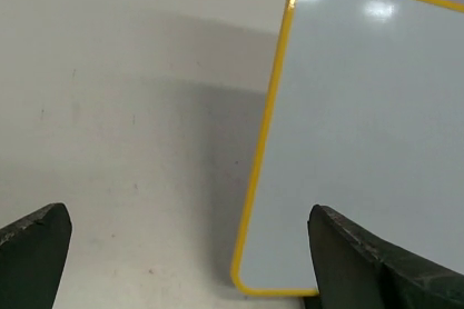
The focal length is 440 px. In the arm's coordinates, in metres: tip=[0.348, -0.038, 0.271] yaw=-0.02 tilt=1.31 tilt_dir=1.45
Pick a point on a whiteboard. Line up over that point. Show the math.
Whiteboard: at (415, 119)
Spot straight below the gripper: (92, 298)
Offset right in the picture ≈ 0.254 m
Offset up in the picture ≈ 0.151 m
Picture right, in the arm's axes = (cos(yaw), sin(yaw)) = (cos(-0.02), sin(-0.02)) = (1.000, -0.020)
Picture up, in the arm's axes = (-sin(yaw), cos(yaw)) = (0.020, 1.000)
Move = offset right * picture right + offset up * picture up = 0.254 * (1.000, -0.020) + 0.151 * (0.020, 1.000) = (0.257, 0.146) m
New position = tip + move = (0.348, -0.038) + (0.257, 0.146) = (0.605, 0.108) m
Distance to move = sqrt(0.257^2 + 0.146^2) = 0.296 m
Lined up before the move (within 0.02 m)? 0.296 >= 0.02, so no
